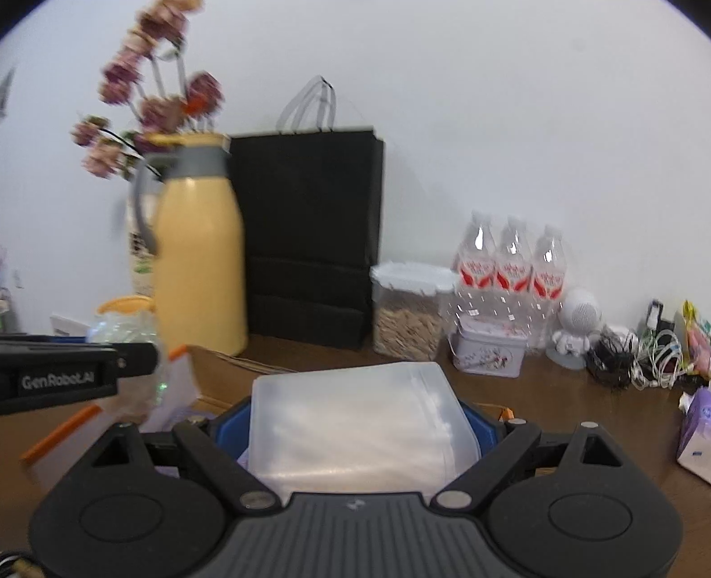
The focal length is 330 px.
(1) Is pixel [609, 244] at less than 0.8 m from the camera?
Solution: Yes
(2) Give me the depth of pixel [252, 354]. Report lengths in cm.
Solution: Its depth is about 46.8 cm.
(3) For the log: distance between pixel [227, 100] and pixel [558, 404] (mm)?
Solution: Just about 775 mm.
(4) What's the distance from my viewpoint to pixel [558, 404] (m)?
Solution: About 0.373 m.
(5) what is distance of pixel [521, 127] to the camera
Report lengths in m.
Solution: Its depth is about 0.467 m.
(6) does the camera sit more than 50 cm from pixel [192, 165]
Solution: No
